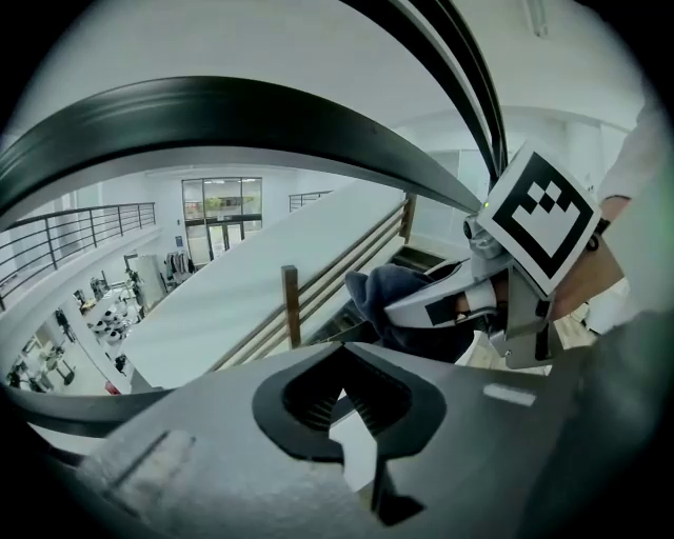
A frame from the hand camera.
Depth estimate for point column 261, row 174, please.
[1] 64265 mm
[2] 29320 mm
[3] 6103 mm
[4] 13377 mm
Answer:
3
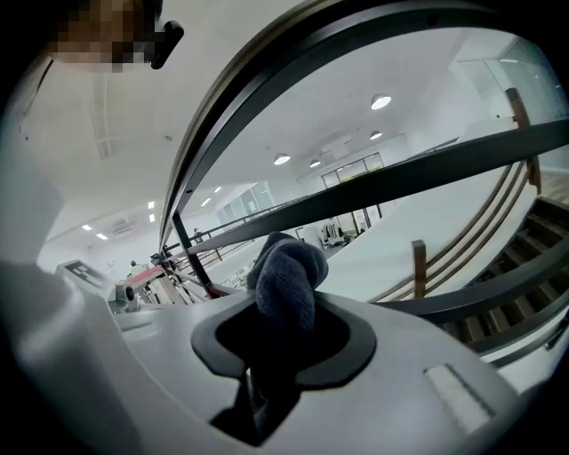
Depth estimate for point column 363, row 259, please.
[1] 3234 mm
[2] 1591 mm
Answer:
2
